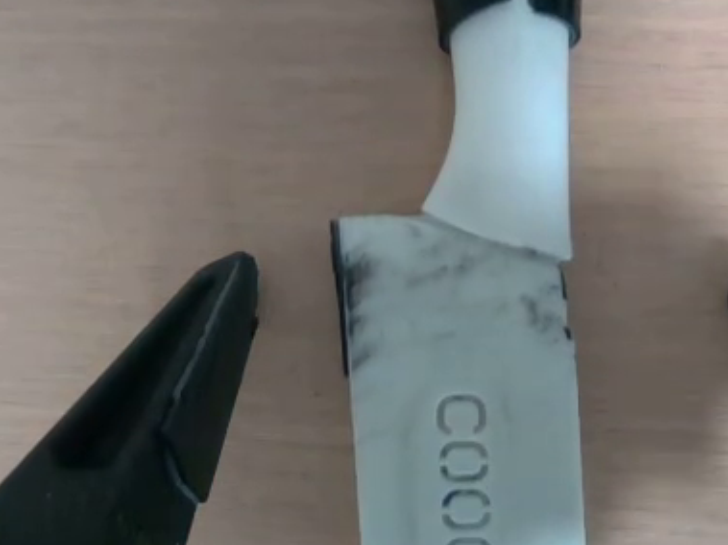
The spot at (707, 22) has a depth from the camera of 15 centimetres.
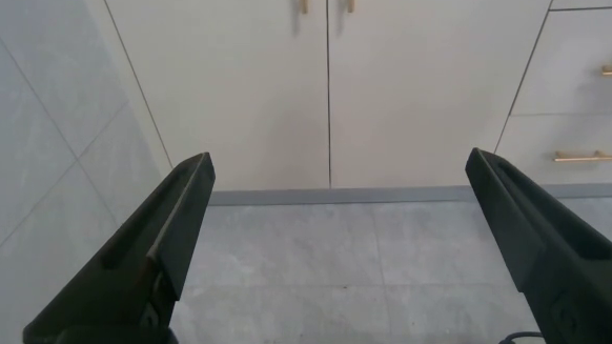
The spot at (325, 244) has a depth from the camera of 94 centimetres.
